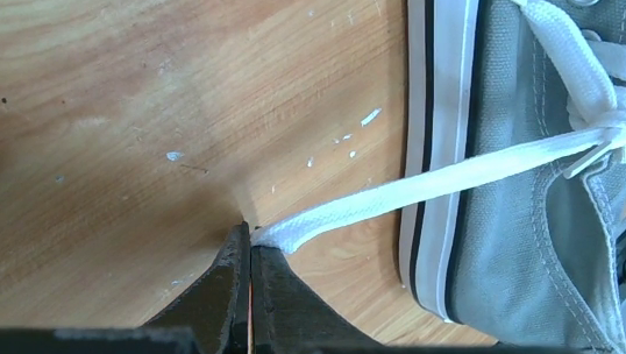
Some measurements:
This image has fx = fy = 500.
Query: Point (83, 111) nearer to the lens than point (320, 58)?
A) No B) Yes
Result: B
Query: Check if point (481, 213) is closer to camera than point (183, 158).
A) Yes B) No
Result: B
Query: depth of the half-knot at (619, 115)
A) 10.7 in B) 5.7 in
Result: B
